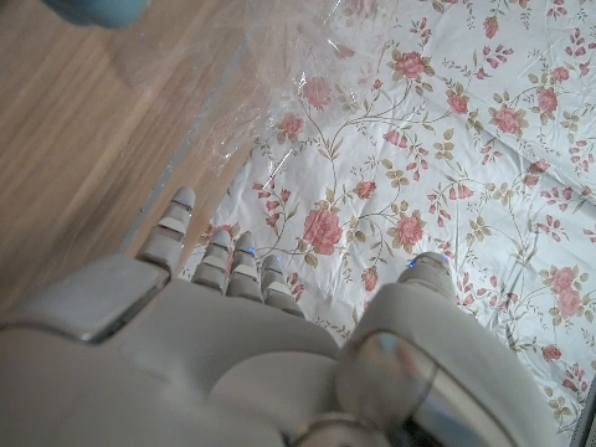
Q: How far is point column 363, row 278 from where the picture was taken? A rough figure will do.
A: 57 centimeters.
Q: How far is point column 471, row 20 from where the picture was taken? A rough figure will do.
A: 66 centimeters.
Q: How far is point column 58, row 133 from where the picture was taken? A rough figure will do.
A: 12 centimeters.
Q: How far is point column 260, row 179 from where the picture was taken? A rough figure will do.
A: 56 centimeters.
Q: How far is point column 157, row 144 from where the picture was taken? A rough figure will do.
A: 20 centimeters.
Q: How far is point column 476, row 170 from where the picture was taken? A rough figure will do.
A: 64 centimeters.
